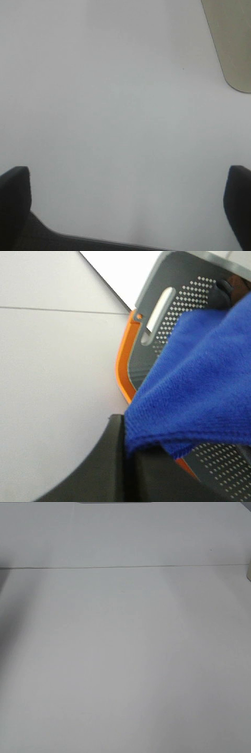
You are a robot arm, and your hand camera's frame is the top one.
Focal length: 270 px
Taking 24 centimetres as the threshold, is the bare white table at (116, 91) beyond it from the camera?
yes
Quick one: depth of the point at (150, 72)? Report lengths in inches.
16.8 inches
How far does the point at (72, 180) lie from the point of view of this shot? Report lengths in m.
0.333 metres
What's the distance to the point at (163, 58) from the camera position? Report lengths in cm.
44.3 centimetres
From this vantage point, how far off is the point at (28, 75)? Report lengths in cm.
41.4 centimetres
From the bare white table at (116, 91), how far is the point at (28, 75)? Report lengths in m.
0.138 metres
